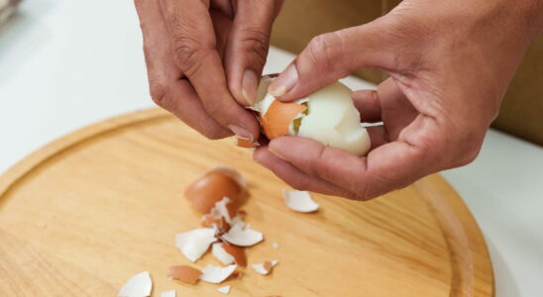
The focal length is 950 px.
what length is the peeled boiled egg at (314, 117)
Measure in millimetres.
Approximately 53 millimetres.
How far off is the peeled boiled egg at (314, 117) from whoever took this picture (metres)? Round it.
0.44 metres or so.
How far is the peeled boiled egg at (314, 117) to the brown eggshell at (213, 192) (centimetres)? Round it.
Close to 11 centimetres.
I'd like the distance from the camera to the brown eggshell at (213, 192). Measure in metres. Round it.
0.52 metres from the camera.
